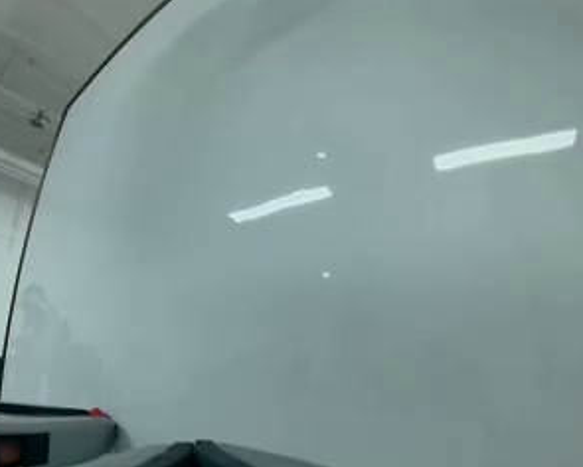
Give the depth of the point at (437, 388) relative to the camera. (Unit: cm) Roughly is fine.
About 9 cm from the camera.
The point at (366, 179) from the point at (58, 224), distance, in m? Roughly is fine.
Straight line: 0.39 m.
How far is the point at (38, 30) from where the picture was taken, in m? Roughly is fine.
That's 1.77 m.
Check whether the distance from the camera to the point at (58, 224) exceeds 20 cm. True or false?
True
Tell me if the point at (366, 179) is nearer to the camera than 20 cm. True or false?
True
